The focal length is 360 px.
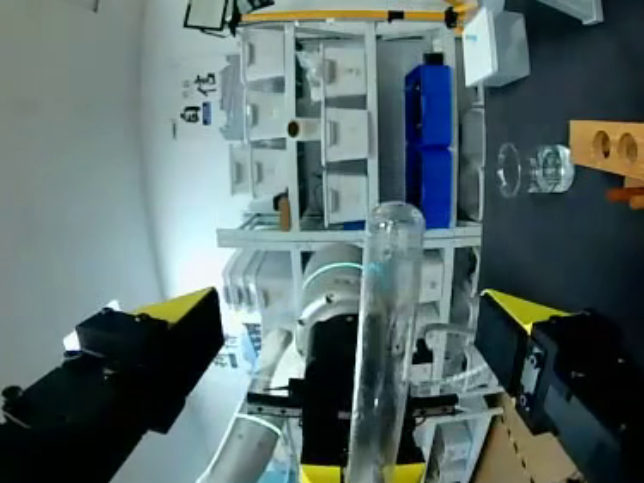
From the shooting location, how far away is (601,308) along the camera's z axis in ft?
0.989

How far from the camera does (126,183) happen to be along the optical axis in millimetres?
2312

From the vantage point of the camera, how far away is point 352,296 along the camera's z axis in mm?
325

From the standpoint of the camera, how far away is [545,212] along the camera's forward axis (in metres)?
0.431

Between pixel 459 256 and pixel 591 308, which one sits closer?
pixel 591 308

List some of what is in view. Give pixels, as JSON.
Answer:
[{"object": "tube", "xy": [382, 334]}, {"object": "beaker", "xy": [534, 169]}]

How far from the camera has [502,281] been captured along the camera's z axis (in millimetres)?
607

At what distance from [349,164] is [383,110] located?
21.86 inches

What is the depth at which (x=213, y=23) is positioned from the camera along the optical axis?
1424 millimetres

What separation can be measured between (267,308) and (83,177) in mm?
1372

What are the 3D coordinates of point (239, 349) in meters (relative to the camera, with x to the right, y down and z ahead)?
(-0.692, 0.929, 2.917)

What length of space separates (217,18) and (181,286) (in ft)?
6.769

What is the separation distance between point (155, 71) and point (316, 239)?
68.25 inches

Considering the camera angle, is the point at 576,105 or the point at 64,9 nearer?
the point at 576,105

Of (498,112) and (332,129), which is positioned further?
(332,129)

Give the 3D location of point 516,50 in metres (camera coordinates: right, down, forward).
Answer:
(0.279, -0.263, 0.411)

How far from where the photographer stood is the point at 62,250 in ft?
5.557

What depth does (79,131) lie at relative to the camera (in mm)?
1750
